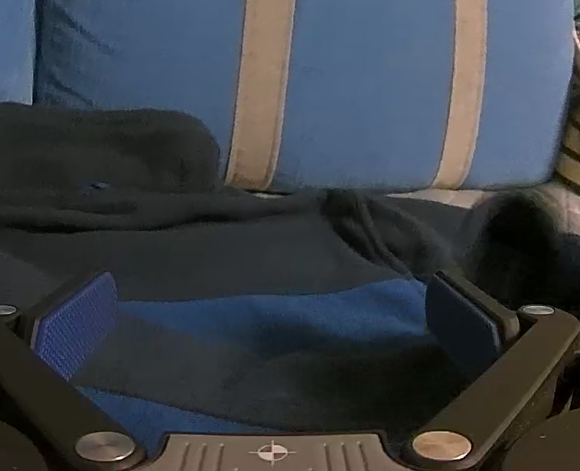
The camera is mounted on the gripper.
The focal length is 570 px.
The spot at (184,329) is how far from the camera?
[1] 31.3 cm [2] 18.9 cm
[1]
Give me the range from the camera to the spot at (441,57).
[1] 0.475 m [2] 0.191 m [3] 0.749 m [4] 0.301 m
[1]
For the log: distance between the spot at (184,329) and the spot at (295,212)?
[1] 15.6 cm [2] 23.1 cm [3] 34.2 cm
[1]
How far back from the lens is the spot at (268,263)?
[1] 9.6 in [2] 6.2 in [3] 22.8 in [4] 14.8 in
[4]
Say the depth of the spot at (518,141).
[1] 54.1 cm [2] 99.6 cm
[1]
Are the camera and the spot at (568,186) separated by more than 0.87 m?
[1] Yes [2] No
[2]
